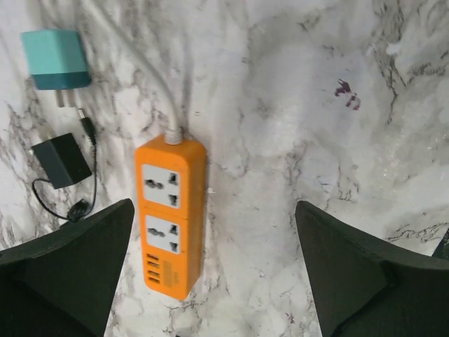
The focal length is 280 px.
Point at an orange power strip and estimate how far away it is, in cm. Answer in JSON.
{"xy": [170, 217], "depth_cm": 23.1}
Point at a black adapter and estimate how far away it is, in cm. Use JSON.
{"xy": [62, 160], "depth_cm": 26.3}
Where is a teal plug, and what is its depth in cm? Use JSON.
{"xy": [56, 59], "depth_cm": 21.4}
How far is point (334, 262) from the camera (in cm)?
9.8
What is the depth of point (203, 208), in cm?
25.3
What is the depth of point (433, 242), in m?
0.193
